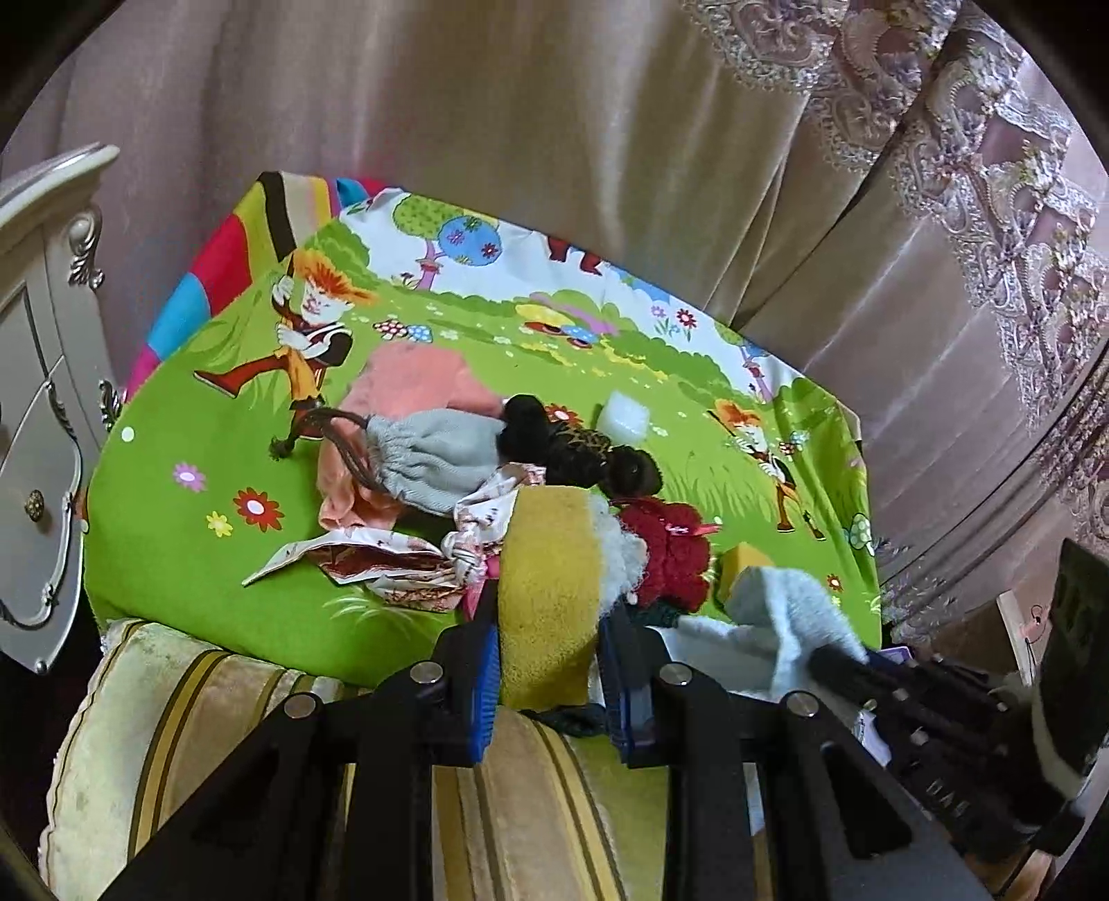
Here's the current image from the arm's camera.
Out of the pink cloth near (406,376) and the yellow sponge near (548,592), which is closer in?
the yellow sponge
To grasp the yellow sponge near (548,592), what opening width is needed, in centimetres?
about 2.3 centimetres
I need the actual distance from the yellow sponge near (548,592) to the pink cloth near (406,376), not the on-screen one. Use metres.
about 0.204 metres
